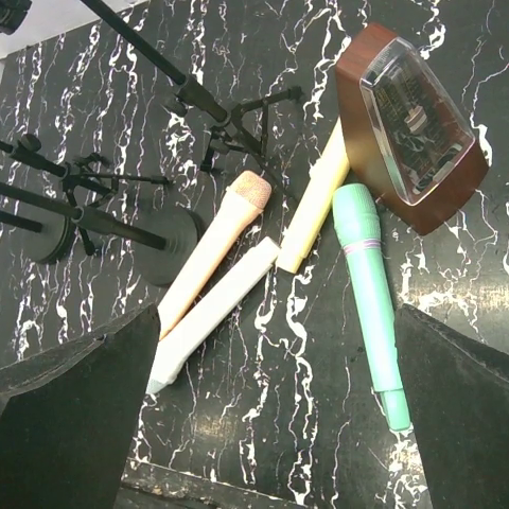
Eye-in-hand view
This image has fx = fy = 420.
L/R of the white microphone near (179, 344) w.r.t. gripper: Left.
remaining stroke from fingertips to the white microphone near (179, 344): 15cm.
